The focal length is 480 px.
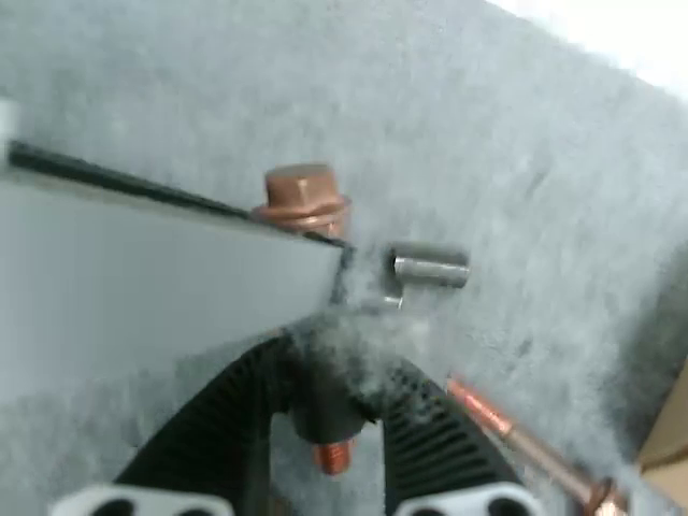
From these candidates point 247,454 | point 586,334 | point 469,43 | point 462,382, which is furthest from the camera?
point 469,43

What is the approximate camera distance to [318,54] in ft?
1.096

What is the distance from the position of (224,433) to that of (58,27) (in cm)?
31.6

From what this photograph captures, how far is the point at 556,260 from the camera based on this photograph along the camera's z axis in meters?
0.255

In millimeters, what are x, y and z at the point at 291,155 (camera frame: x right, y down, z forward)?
(-36, -57, 267)

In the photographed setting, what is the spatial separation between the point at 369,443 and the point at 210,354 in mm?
70

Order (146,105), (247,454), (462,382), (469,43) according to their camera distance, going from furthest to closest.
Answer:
(469,43)
(146,105)
(462,382)
(247,454)

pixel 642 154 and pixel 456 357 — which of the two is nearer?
pixel 456 357

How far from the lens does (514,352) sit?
0.708 feet

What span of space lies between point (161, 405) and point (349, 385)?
0.097 metres

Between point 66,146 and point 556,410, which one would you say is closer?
point 556,410

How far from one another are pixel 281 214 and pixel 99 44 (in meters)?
0.250

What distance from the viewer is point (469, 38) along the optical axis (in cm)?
36.3

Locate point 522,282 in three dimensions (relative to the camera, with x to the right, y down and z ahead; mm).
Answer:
(83, 12, 242)

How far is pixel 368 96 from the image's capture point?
0.315m

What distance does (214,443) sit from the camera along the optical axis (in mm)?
88

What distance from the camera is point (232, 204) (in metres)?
0.237

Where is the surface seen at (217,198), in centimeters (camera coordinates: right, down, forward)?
(-6.8, -2.9, 23.8)

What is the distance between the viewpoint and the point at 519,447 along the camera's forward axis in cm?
18.6

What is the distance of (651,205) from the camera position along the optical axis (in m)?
0.300

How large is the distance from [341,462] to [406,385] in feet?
0.104

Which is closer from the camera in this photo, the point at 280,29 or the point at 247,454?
the point at 247,454

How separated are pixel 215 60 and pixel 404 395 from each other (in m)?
0.274
